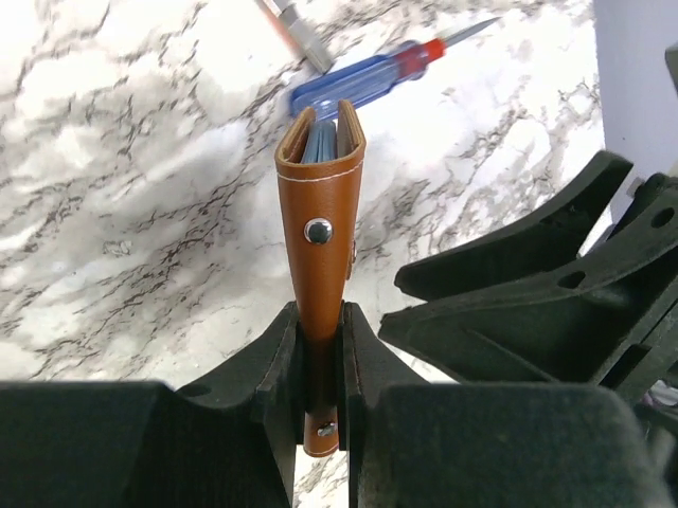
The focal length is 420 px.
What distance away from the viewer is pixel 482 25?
31.7cm

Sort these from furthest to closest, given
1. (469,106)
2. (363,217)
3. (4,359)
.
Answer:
(469,106) > (363,217) > (4,359)

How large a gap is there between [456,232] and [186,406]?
0.315m

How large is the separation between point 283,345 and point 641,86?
0.528 meters

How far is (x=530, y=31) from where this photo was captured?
0.357 metres

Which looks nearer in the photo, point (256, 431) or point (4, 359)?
point (256, 431)

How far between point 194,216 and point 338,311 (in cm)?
12.1

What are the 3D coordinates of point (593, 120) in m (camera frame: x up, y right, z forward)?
(0.155, 0.280, 0.458)

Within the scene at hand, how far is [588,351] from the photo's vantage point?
15.4 centimetres

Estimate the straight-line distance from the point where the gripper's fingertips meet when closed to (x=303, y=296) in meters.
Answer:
0.041

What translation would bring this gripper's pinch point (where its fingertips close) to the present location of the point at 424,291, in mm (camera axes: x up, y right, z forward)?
(1, 52, 79)

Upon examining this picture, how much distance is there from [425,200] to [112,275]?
0.689 ft

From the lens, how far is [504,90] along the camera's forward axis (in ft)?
1.141

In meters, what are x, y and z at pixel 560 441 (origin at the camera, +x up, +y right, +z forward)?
(-0.014, 0.016, 0.031)

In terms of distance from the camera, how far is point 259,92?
21.6cm

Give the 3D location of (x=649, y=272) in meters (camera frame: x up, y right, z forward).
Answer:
(-0.004, 0.103, 0.138)

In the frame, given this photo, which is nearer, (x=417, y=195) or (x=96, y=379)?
(x=96, y=379)

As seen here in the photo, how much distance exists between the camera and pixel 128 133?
0.182 metres

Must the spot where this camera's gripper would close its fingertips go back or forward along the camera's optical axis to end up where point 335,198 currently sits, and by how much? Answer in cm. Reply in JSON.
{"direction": "back", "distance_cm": 5.3}

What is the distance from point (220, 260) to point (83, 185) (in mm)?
71

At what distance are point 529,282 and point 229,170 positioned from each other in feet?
0.493

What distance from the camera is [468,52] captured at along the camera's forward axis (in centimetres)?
31.2

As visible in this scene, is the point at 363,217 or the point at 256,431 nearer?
the point at 256,431

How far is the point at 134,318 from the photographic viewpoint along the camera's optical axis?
0.194 metres

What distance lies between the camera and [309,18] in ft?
0.745

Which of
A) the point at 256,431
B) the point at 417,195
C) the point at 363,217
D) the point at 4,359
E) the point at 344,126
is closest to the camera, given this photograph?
the point at 256,431

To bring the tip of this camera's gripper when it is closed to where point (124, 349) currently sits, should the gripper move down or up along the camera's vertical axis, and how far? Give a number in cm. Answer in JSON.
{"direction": "down", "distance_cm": 2.4}
